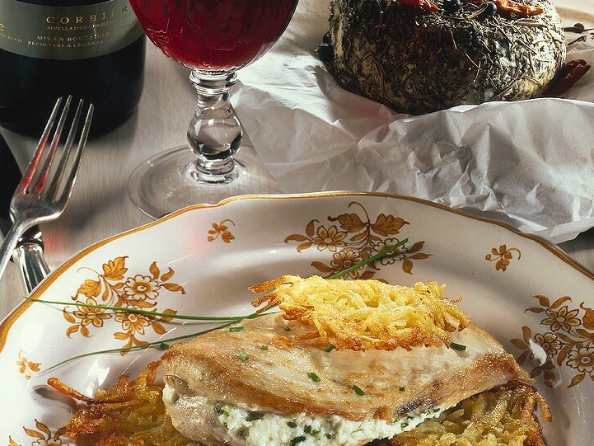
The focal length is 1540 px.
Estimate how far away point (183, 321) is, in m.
0.63
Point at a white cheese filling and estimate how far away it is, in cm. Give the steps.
Pixel: (301, 429)
Opposite edges: (166, 399), (437, 415)
Span in pixels = sqrt((437 - 166)**2 + (415 - 399)**2) = 271 px
Actual span ~ 9.7 cm
Distance from the camera = focal length * actual span / span in pixels = 1540 * 9.7 / 271 = 55.1 cm
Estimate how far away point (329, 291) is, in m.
0.60
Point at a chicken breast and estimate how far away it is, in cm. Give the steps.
Pixel: (316, 387)
Opposite edges: (164, 395), (526, 376)
Span in pixels = sqrt((526 - 164)**2 + (395 - 376)**2) = 362 px
Actual span ~ 13.1 cm
Distance from the camera = focal length * actual span / span in pixels = 1540 * 13.1 / 362 = 55.7 cm
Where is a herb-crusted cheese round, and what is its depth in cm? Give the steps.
Pixel: (444, 30)
Opposite edges: (329, 28), (562, 30)
Span in pixels = sqrt((562 - 329)**2 + (30 - 28)**2) = 233 px
Actual span ~ 11.0 cm
Distance from the camera = focal length * actual span / span in pixels = 1540 * 11.0 / 233 = 72.7 cm
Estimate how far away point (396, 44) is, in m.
0.72
